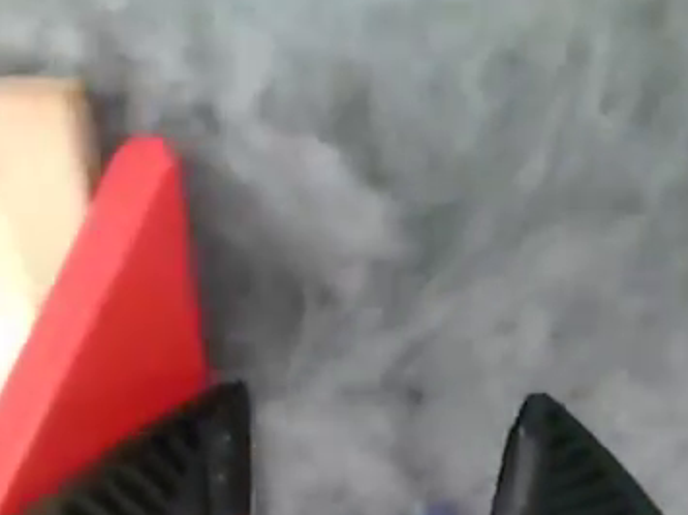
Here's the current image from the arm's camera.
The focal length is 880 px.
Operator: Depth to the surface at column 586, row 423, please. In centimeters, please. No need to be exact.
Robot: 13cm
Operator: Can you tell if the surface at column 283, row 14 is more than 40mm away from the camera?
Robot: Yes
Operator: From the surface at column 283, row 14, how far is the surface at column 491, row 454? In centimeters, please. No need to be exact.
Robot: 7cm
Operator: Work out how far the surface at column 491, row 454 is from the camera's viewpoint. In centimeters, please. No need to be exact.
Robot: 13cm
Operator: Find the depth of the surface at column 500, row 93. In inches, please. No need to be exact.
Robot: 4in
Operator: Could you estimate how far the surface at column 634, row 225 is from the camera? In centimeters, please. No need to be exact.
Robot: 12cm
